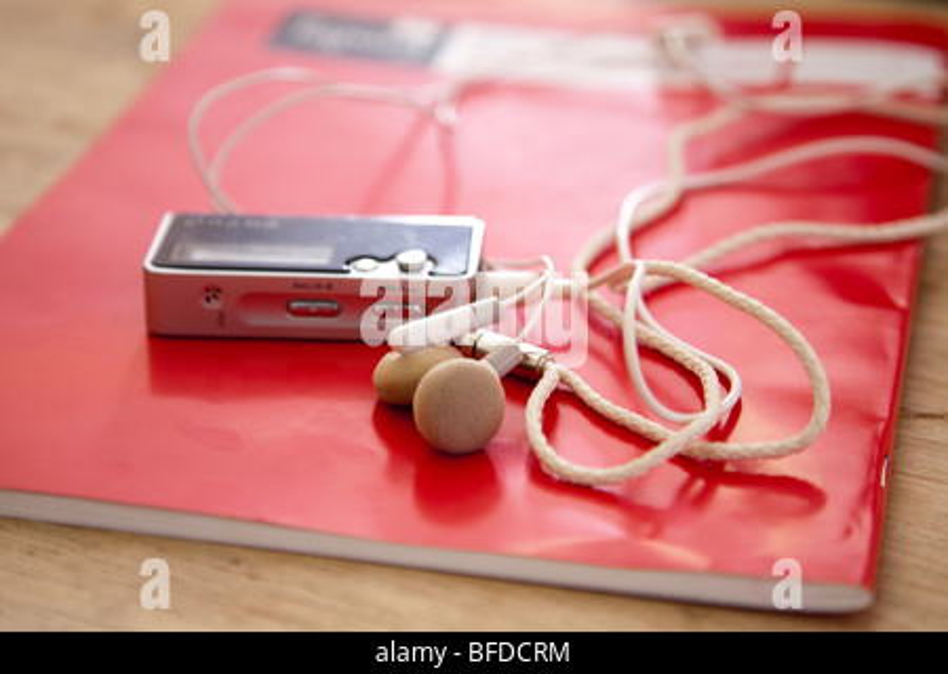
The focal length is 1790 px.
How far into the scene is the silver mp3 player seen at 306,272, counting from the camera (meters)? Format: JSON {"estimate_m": 0.379}
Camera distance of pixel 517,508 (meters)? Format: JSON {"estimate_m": 0.339}
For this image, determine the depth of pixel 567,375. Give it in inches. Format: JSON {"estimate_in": 14.5}
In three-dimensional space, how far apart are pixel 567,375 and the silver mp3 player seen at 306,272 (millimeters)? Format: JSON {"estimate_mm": 60}
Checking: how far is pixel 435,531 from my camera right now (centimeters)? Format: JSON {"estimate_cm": 33.5}
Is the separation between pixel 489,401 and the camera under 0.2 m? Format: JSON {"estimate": false}
